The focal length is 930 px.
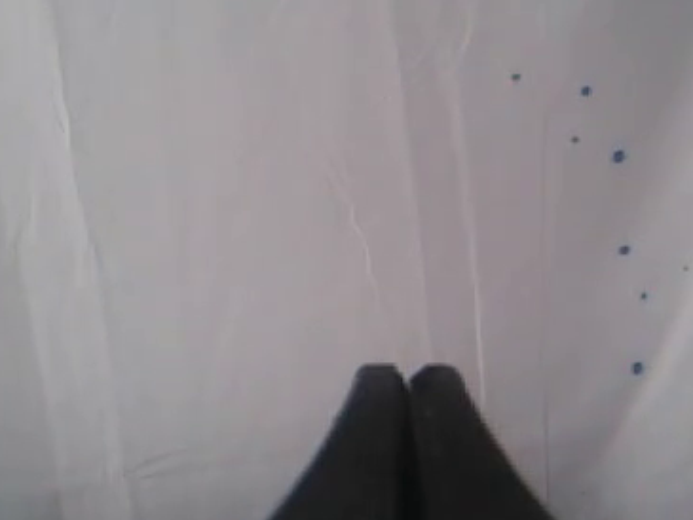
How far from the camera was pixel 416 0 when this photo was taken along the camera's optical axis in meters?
0.644

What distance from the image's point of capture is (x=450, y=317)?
0.725 metres

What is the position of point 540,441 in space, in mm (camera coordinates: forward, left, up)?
(759, -156, -145)

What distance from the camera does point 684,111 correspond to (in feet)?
2.170

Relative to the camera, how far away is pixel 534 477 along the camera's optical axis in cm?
77.1

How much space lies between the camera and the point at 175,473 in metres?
0.789

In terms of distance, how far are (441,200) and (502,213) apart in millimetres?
47

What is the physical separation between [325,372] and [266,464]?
0.314ft

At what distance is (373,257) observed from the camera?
0.712 meters

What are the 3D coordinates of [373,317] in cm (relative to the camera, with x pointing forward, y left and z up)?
(72.9, -2.1, -4.5)

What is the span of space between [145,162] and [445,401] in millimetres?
620

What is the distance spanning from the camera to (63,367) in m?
0.761

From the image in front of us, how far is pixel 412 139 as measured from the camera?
2.228 feet

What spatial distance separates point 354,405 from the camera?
10.5 centimetres

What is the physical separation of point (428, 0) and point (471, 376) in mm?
294

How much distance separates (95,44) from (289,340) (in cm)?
26.5

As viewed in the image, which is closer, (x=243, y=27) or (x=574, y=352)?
(x=243, y=27)

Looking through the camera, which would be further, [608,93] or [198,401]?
[198,401]

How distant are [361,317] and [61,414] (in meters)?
0.255

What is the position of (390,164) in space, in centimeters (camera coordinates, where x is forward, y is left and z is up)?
(68.6, -3.2, 7.1)
